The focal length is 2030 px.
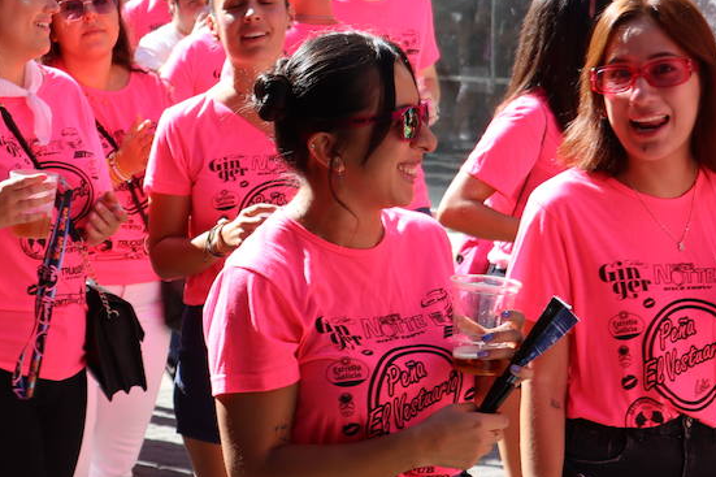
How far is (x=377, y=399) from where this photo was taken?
3433 millimetres

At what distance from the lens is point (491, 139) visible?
521 centimetres

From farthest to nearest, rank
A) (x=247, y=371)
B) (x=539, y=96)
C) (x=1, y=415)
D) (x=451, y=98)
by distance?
(x=451, y=98)
(x=539, y=96)
(x=1, y=415)
(x=247, y=371)

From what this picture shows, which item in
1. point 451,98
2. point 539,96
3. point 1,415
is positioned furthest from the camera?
point 451,98

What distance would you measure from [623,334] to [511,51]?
1031 cm

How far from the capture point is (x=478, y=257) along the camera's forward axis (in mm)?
5701

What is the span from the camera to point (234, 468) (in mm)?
3405

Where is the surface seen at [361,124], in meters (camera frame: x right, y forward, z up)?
(0.01, 3.43, 0.19)

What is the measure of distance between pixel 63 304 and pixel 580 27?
5.01 ft

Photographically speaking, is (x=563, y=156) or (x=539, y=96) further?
(x=539, y=96)

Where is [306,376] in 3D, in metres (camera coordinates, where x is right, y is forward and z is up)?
(-0.09, 3.42, -0.23)

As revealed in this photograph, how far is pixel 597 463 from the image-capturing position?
143 inches

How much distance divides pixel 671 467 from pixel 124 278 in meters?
2.55

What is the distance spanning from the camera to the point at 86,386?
4.67 m

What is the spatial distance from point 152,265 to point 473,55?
31.0 ft

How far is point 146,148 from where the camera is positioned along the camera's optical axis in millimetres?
5452

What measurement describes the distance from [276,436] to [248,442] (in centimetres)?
5

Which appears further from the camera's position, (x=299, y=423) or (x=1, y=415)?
(x=1, y=415)

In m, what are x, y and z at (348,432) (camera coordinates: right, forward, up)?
(-0.02, 3.42, -0.32)

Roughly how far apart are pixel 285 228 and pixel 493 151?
1786mm

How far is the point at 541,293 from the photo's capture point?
3.69 meters

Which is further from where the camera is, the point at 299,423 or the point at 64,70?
the point at 64,70

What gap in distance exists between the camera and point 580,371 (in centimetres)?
366
